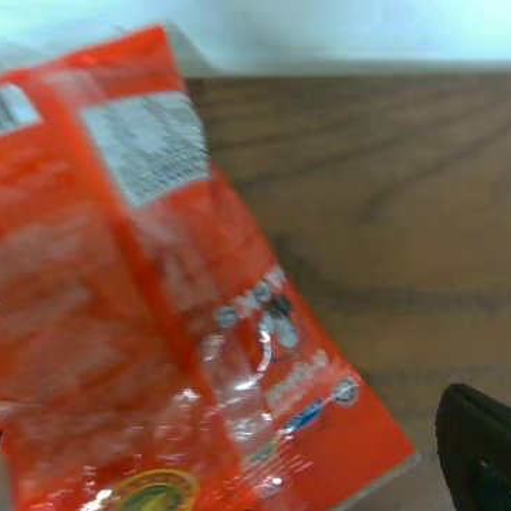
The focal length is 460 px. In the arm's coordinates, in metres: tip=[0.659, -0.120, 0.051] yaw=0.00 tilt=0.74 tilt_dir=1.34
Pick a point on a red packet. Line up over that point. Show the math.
Red packet: at (102, 303)
Where the gripper would land: (184, 415)
Error right in the picture ≈ -0.023 m
Error up in the picture ≈ 0.027 m
Picture right, in the arm's axes = (cos(yaw), sin(yaw)) = (cos(0.00), sin(0.00)) = (1.000, 0.000)
Picture up, in the arm's axes = (-sin(yaw), cos(yaw)) = (0.000, 1.000)
Move = error right * picture right + error up * picture up = -0.023 * (1.000, 0.000) + 0.027 * (0.000, 1.000) = (-0.023, 0.027) m
Target = tip + move = (0.659, -0.120) + (-0.023, 0.027) = (0.636, -0.093) m
Distance to move = sqrt((-0.023)^2 + 0.027^2) = 0.035 m
Lined up to begin with (within 0.02 m)? 0.035 >= 0.02, so no
